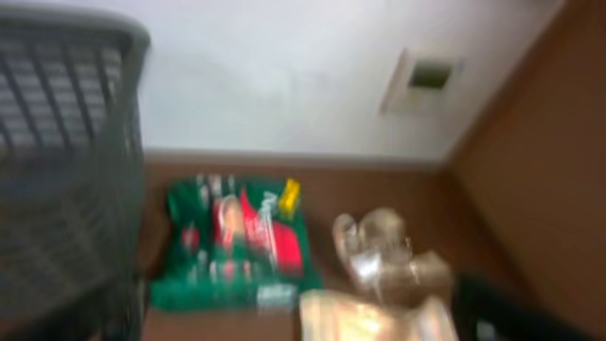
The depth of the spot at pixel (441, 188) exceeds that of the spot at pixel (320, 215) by 4.7 inches.
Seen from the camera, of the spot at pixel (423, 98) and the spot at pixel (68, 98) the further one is the spot at pixel (423, 98).
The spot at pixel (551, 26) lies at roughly 21.1 inches from the camera.
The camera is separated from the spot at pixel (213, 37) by 18.9 inches.
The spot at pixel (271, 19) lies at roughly 18.7 inches from the camera.
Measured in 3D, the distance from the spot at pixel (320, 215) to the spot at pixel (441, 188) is 12.2 inches.
